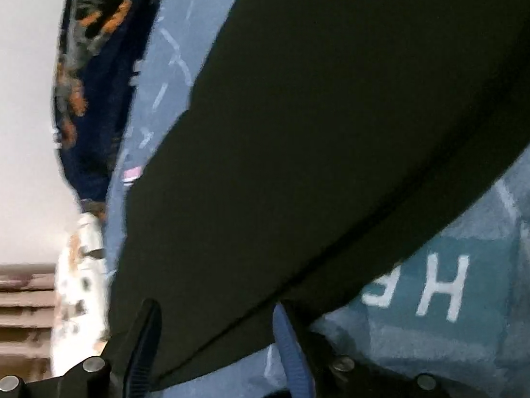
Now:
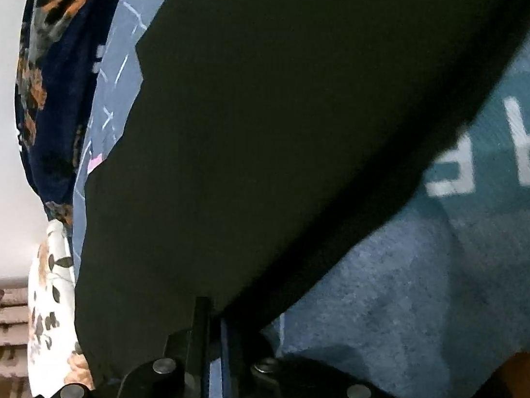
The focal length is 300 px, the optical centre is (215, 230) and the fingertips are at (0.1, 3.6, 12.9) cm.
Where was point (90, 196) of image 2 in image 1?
[130, 207]
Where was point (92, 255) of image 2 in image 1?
[125, 255]
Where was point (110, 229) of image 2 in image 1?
[145, 233]
